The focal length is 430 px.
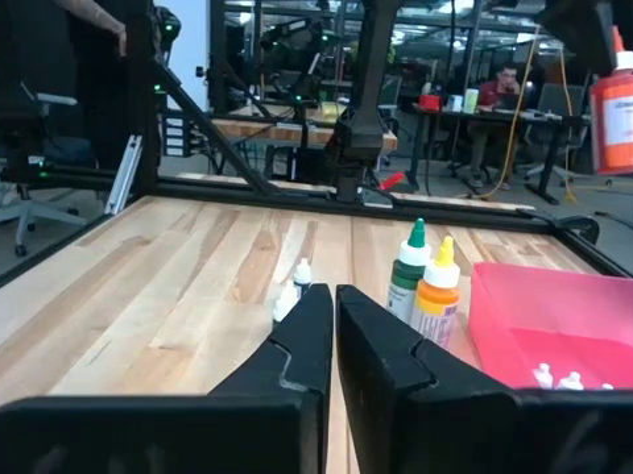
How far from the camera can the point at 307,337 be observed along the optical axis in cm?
7.5

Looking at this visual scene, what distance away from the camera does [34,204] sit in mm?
2687

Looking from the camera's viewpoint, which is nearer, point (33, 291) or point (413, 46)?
point (33, 291)

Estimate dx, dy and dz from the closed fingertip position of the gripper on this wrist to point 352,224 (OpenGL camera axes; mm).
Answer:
(53, 39, -609)

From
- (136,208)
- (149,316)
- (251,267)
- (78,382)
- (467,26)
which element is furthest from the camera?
(467,26)

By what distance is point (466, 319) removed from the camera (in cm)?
46.7

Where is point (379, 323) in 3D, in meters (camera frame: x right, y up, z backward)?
(0.012, -0.017, -0.083)

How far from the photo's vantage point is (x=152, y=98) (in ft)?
2.338

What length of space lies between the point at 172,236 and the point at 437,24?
4.147 meters

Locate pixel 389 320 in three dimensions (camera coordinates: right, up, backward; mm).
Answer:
(14, -16, -84)

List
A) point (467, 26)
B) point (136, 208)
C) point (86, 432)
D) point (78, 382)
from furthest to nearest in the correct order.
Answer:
point (467, 26) > point (136, 208) > point (78, 382) > point (86, 432)

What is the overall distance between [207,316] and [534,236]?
587 millimetres

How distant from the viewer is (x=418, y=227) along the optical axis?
1.275 feet

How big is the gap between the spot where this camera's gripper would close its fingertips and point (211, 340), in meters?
0.306

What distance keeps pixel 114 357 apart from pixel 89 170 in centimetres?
56.7

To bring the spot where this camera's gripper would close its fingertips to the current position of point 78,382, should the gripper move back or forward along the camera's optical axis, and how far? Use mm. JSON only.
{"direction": "forward", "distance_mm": 212}

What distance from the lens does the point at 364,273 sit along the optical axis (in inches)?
21.77

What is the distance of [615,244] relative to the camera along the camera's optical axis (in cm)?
321.7

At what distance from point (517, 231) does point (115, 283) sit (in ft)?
2.120

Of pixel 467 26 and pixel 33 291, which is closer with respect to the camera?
pixel 33 291

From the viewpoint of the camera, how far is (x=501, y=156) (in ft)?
14.488

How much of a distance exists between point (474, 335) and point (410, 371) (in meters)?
0.397

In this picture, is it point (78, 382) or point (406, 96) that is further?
point (406, 96)

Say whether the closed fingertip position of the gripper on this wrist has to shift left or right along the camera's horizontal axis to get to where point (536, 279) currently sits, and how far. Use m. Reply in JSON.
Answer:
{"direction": "right", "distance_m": 0.215}

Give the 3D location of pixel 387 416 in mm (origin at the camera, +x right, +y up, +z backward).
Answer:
(11, -29, -68)

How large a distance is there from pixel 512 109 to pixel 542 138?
63.0 cm

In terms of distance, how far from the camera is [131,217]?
0.661m
